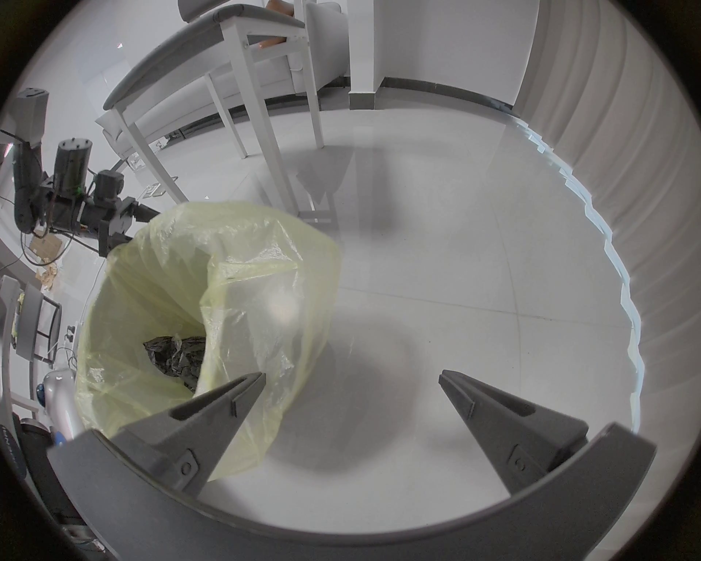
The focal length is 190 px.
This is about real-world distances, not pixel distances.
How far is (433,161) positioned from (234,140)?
74.5 cm

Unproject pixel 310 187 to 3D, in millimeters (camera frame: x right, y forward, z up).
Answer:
(-112, 497, 266)

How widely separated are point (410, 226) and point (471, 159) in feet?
1.557

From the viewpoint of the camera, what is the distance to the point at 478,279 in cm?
34.5

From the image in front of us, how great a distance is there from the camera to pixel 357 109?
31.83 inches

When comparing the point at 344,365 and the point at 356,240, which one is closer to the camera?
the point at 344,365

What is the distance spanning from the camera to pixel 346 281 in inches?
14.22

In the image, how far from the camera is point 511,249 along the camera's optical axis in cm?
37.4

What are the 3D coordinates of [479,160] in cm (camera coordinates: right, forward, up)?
(48.9, 55.4, 45.4)

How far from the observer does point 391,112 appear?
30.62 inches

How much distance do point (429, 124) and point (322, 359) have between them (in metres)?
1.060

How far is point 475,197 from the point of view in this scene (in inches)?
17.95

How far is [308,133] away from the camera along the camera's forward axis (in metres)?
0.683

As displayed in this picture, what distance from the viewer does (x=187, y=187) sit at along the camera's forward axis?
0.595 meters

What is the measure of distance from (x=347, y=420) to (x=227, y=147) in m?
1.188

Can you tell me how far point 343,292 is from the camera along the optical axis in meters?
0.351

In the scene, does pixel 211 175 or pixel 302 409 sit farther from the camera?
pixel 211 175

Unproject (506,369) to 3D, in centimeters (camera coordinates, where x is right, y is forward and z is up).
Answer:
(28.4, 26.4, -16.1)

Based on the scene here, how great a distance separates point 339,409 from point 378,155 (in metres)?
0.699

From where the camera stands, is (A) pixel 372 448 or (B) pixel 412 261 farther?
(B) pixel 412 261

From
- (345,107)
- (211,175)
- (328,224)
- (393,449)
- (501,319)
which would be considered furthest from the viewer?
(345,107)

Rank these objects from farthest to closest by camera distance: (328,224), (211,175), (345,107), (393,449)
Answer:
(345,107)
(211,175)
(328,224)
(393,449)

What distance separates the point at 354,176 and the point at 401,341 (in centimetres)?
46.0
